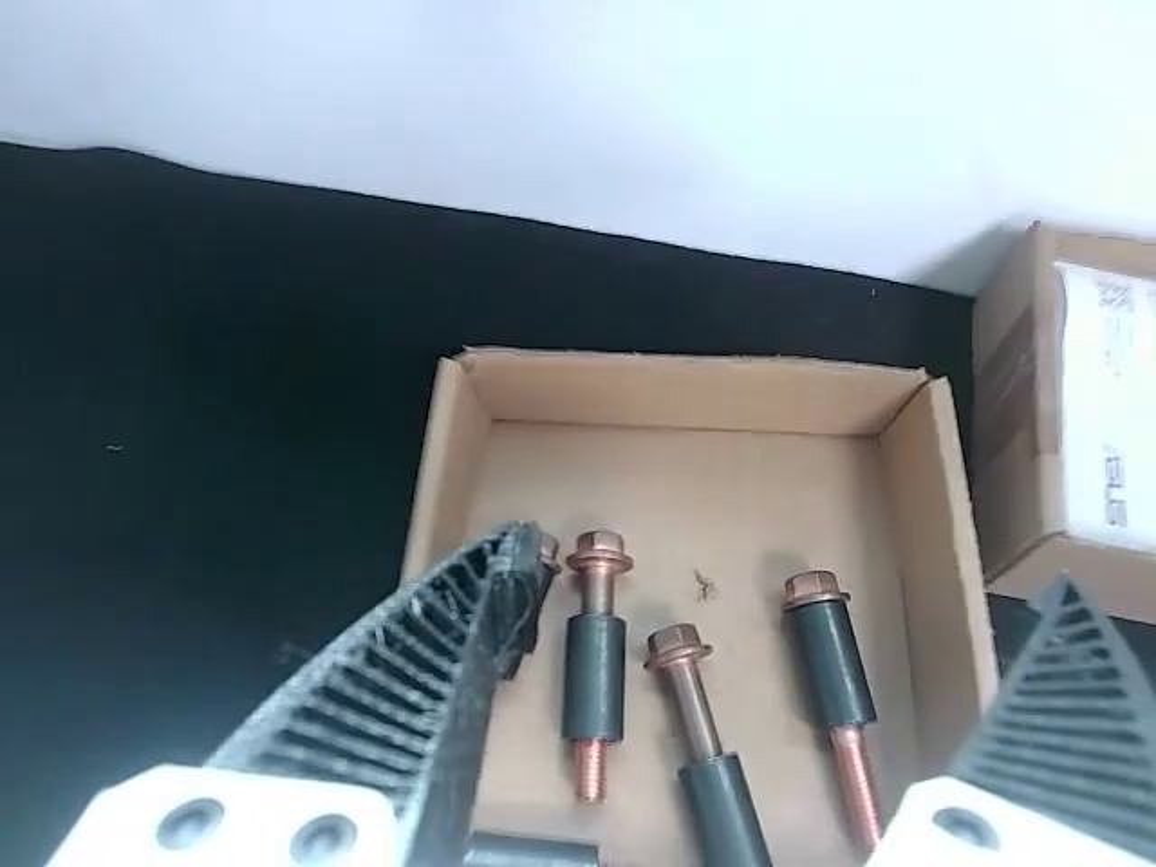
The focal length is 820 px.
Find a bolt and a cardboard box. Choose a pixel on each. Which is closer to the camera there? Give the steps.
Bolt: at (676, 649), depth: about 23.7 cm
Cardboard box: at (745, 470), depth: about 27.4 cm
Comparison: 23.7 < 27.4
Closer to the camera: bolt
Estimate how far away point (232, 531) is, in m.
0.275
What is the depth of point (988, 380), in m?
0.278
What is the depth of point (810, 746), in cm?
23.7
